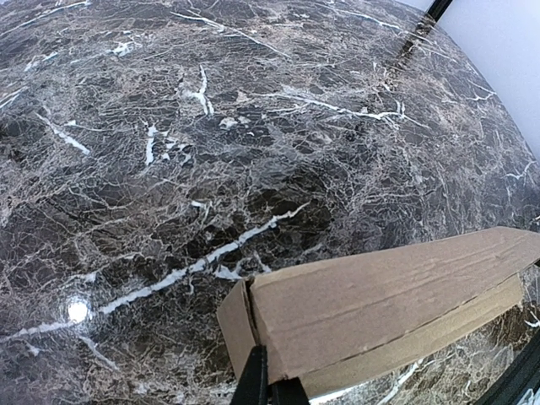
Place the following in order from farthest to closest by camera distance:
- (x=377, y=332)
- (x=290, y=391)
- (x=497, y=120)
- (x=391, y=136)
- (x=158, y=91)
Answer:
(x=497, y=120) → (x=391, y=136) → (x=158, y=91) → (x=377, y=332) → (x=290, y=391)

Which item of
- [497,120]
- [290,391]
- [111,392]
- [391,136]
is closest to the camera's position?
[290,391]

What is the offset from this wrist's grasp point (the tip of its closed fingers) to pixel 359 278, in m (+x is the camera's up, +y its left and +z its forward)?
(0.023, -0.037, 0.020)

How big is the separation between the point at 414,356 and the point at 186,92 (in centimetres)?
26.7

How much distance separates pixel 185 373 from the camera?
160 millimetres

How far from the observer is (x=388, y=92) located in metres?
0.328

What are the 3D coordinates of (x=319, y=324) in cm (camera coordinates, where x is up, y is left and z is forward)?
(-4.1, -1.9, 9.2)

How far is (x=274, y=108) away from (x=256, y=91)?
26 mm

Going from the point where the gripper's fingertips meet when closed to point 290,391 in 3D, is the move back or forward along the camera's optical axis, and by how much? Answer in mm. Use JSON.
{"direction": "back", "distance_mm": 29}

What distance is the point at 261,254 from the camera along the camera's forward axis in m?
0.206

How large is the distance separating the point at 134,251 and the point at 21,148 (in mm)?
150

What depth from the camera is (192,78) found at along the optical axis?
262 mm

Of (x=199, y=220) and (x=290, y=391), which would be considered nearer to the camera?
(x=290, y=391)

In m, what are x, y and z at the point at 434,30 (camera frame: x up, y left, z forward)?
(0.404, -0.402, 0.509)

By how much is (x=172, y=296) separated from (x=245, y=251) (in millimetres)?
60

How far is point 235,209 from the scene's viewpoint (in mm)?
216

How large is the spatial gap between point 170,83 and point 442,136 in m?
0.332

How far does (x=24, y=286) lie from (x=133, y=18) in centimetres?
32.2

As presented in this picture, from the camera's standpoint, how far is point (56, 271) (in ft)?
0.541

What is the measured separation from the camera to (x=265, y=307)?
0.100 m

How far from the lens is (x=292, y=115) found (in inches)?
10.57

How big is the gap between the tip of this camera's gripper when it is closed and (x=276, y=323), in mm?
13

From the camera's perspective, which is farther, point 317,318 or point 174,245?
point 174,245

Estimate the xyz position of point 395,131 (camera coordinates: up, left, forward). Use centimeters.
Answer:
(8.2, -15.0, 29.8)

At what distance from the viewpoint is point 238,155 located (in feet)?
0.774

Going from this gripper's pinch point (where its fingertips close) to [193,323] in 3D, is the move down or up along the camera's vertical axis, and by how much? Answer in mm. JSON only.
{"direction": "down", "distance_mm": 24}

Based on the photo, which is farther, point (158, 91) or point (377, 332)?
point (158, 91)
